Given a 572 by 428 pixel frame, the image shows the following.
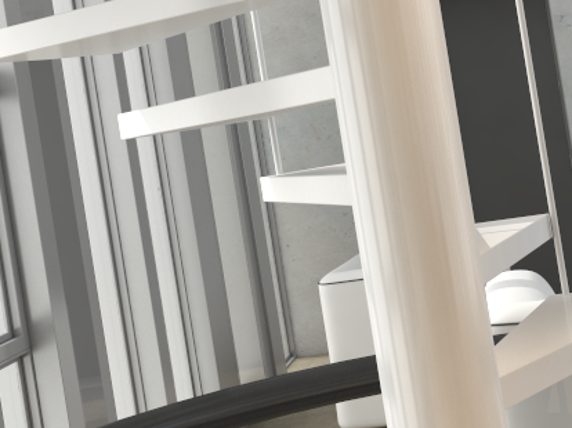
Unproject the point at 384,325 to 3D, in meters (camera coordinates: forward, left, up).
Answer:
(2.02, -0.16, -0.18)

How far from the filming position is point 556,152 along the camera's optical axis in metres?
7.30

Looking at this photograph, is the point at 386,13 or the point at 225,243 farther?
the point at 225,243

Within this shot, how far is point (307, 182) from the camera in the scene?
2591 millimetres

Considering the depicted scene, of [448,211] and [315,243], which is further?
[315,243]

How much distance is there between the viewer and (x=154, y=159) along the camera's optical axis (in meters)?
5.27

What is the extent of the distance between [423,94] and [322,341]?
17.8 feet

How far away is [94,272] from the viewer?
14.5 feet

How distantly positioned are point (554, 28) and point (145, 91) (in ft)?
8.99

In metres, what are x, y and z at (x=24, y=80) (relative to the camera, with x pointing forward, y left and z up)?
(3.72, 0.77, 0.40)

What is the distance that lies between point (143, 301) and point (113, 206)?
1.19 feet

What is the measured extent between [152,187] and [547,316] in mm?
2755

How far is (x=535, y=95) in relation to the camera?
2.93m

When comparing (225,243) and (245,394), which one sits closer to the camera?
(245,394)

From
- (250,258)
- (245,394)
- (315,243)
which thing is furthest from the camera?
(315,243)

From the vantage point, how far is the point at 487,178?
7397mm

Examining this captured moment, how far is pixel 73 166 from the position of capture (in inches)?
171

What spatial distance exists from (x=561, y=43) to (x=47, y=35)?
4.90 meters

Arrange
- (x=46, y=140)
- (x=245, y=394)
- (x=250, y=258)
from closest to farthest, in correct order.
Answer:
1. (x=245, y=394)
2. (x=46, y=140)
3. (x=250, y=258)

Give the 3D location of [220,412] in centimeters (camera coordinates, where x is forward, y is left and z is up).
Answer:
(304, 15, -47)

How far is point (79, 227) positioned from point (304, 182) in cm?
187

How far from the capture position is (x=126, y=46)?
2730 millimetres

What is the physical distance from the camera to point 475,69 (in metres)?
7.35
